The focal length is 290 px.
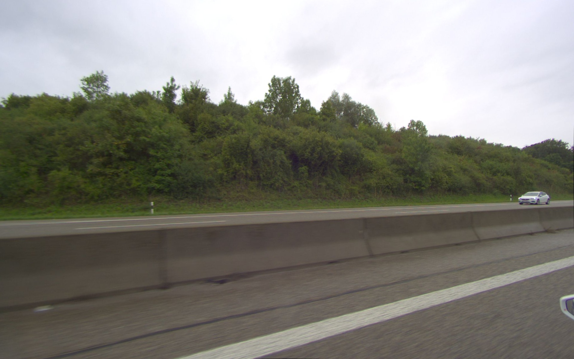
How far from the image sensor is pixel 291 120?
5180 centimetres

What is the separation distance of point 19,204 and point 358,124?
52447 millimetres

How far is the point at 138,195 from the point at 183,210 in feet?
18.7

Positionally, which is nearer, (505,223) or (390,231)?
(390,231)

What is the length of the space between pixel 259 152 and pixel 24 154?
67.0ft

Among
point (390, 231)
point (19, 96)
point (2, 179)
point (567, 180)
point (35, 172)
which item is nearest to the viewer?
point (390, 231)

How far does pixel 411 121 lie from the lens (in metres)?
77.5

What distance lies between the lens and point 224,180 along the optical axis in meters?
30.0

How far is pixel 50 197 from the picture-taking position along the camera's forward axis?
75.9 feet

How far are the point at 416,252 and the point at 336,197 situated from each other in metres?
27.3

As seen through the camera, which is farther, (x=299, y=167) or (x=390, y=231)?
(x=299, y=167)

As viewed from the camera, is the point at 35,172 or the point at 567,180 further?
the point at 567,180

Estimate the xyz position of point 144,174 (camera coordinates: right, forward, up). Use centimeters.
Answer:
(-1283, 2618, 60)

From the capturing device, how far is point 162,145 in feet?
88.4

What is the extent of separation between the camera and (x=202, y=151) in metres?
31.6

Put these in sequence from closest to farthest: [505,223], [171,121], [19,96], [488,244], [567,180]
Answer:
[488,244], [505,223], [171,121], [19,96], [567,180]

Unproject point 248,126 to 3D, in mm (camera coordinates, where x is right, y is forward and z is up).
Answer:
(-5038, 36230, 6506)

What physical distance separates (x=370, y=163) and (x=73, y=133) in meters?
33.6

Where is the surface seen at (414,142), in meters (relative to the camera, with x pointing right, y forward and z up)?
(17.12, 40.26, 5.19)

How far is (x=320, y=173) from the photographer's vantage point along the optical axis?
3648 cm

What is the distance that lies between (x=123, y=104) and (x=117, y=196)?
7.98m

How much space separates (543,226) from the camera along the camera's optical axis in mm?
10040

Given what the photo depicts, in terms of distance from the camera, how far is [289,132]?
4208 centimetres
